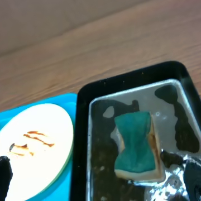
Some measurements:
<question>In the approach direction, what's the distance between the fingertips and the sponge at (134, 142)? Report lengths in metres. Round it.</question>
<answer>0.13 m</answer>
<question>Exercise: find the lateral displacement from the fingertips to the sponge at (134, 142). Report lengths in metres. Round it.</question>
<answer>right: 0.05 m</answer>
